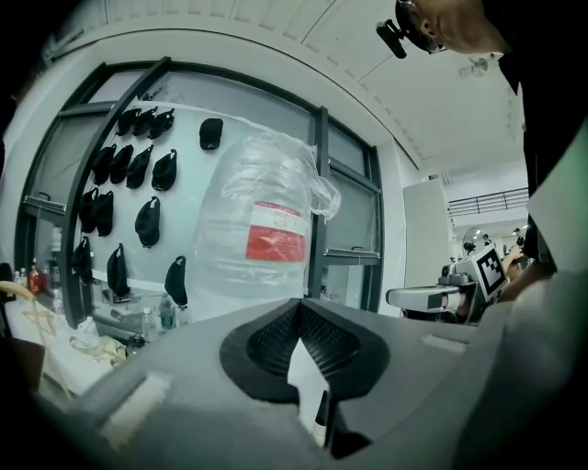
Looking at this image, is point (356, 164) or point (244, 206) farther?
point (356, 164)

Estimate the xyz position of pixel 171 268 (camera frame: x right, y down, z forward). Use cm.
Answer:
(-65.9, 20.2, 58.2)

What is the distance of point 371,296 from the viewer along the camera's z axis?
1.401 meters

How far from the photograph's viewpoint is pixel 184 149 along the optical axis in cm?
66.2

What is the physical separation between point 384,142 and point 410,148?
68.3cm

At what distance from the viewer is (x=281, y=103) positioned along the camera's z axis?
105.8 centimetres

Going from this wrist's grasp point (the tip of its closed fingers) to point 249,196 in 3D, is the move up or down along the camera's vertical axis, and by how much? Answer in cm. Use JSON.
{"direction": "up", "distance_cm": 11.0}

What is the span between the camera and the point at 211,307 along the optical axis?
0.196 metres

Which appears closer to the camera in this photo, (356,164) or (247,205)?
(247,205)

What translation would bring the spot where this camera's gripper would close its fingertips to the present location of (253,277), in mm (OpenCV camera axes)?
(-74, 22, 99)

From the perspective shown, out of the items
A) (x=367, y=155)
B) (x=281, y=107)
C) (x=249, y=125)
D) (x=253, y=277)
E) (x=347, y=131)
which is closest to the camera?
(x=253, y=277)

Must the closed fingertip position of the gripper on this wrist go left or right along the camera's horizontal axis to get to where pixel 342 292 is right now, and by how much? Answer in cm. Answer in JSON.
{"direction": "right", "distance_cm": 49.6}

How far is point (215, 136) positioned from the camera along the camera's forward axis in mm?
722

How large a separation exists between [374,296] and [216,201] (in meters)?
1.751

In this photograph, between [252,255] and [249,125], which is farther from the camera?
[249,125]

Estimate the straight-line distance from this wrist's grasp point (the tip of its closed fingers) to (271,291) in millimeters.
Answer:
135

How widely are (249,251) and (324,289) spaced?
1.192m

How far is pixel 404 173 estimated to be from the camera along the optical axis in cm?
142.5

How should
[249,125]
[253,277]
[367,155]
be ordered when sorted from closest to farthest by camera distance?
[253,277] < [249,125] < [367,155]

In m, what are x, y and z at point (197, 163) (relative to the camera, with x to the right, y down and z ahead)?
(-0.605, -0.416, 0.706)

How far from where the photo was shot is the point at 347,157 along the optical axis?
1.417m

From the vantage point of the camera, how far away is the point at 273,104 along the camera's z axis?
3.326ft

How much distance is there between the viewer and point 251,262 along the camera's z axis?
0.210 metres

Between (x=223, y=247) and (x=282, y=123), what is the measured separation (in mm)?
1285

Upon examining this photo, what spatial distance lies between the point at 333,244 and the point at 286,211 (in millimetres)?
942

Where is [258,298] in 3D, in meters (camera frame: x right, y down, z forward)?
(-0.060, 0.114, 0.213)

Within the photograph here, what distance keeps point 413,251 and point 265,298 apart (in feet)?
4.970
